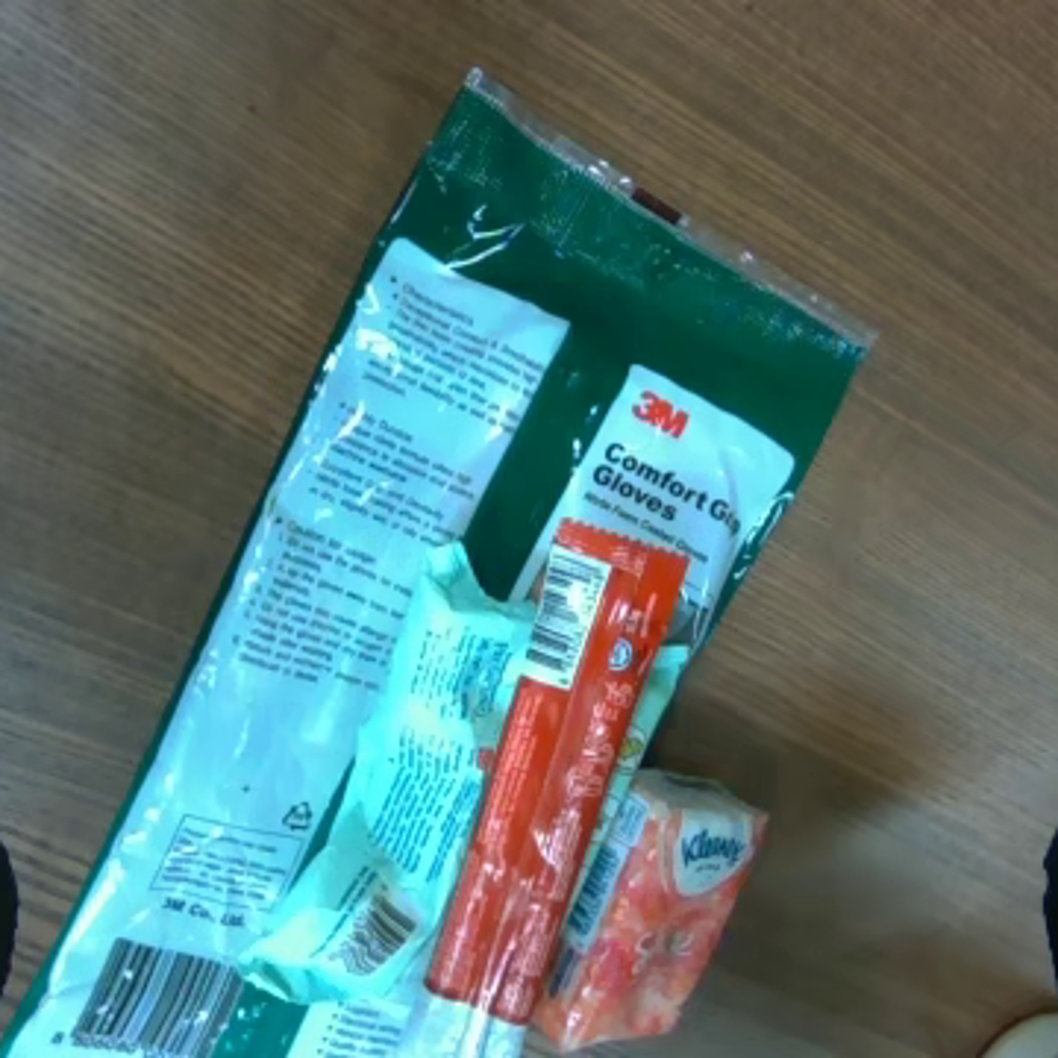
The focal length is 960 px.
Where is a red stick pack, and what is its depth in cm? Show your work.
Location: (612, 577)
Edges: (498, 755), (603, 792)
Apparent size = √((603 - 498)² + (792 - 755)²) = 111 px
Physical size ≈ 2.7 cm
Distance from the camera = focal length × physical size / apparent size = 960 × 2.7 / 111 = 23.4 cm
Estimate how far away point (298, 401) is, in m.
0.255
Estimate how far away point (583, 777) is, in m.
0.231
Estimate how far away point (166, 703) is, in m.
0.256
